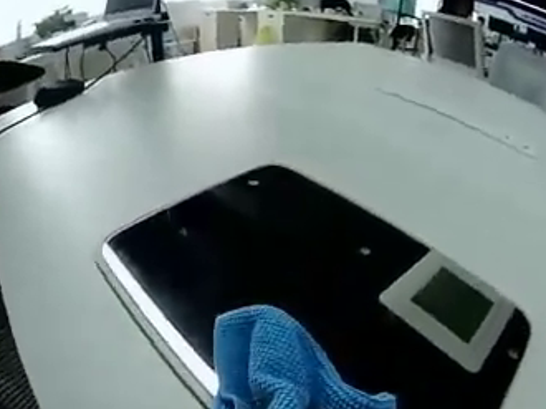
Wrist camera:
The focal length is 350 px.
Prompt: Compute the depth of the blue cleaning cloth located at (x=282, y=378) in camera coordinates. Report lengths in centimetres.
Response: 10.9 cm

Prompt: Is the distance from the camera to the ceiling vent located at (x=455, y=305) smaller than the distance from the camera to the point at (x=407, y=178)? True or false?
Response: true

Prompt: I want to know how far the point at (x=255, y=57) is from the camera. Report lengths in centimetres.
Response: 75.5 cm

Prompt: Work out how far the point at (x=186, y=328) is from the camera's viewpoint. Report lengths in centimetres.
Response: 15.2 cm

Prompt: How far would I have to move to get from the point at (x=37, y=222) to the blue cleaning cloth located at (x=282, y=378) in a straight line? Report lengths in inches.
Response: 9.0 in

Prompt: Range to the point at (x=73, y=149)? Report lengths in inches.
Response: 13.2 in

